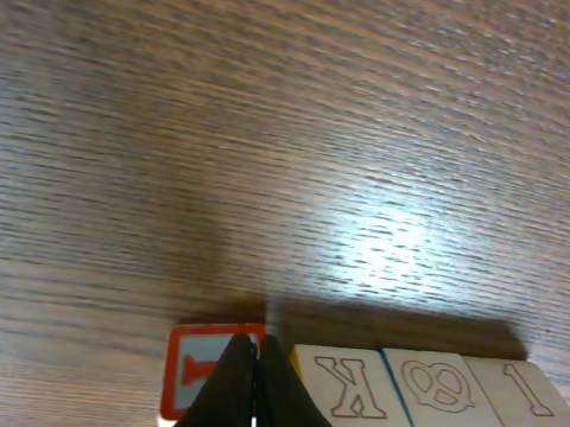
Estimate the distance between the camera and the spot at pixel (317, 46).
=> About 7.7 cm.
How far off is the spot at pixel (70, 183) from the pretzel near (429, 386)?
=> About 11.8 cm.
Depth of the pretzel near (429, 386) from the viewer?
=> About 12.3 cm.
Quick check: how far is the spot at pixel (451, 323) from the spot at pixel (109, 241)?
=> About 11.0 cm.
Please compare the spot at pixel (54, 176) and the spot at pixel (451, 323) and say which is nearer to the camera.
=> The spot at pixel (54, 176).
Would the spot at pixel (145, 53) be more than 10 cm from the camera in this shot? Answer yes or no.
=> No.
